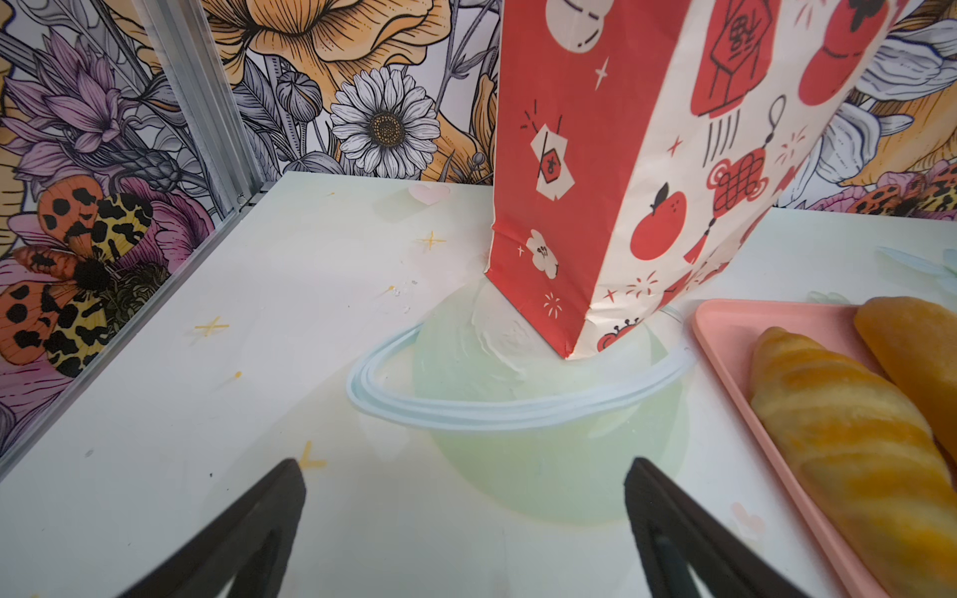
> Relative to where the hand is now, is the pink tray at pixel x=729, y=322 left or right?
right
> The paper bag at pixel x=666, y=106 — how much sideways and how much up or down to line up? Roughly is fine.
8 cm to the right and 9 cm up
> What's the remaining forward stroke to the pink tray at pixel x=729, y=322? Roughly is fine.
approx. 17 cm
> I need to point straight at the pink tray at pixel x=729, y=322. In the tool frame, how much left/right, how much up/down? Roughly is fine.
22 cm to the right and 6 cm down
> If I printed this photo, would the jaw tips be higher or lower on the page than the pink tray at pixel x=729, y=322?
lower
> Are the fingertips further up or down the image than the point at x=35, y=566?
up
